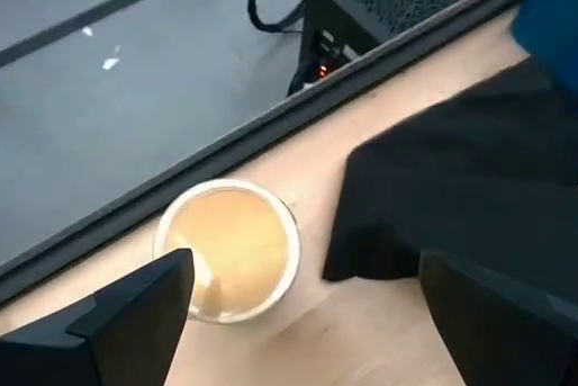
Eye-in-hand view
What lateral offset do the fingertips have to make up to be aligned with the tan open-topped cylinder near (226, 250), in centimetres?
For the tan open-topped cylinder near (226, 250): 3 centimetres to the left.
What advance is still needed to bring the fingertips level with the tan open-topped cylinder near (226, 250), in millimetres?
Around 33 millimetres forward.
